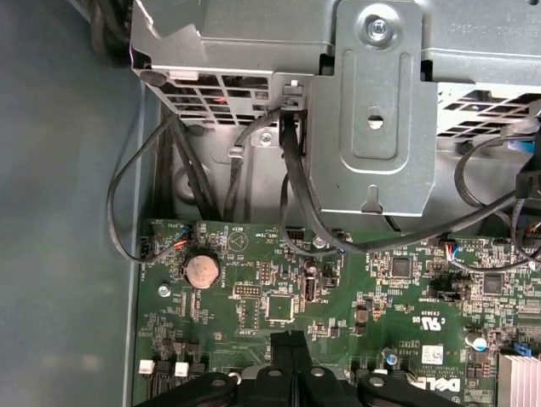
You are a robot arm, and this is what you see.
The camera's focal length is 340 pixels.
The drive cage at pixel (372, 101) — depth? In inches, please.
Somewhere near 5.1 in.
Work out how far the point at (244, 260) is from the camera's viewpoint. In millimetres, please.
That's 210 mm.
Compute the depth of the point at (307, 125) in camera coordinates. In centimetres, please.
Somewhere near 13.8 cm.
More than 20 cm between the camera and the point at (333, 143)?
no
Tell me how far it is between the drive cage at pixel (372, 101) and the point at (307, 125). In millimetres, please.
Best guess: 26 mm.
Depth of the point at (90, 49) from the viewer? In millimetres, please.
I'd estimate 148 mm.
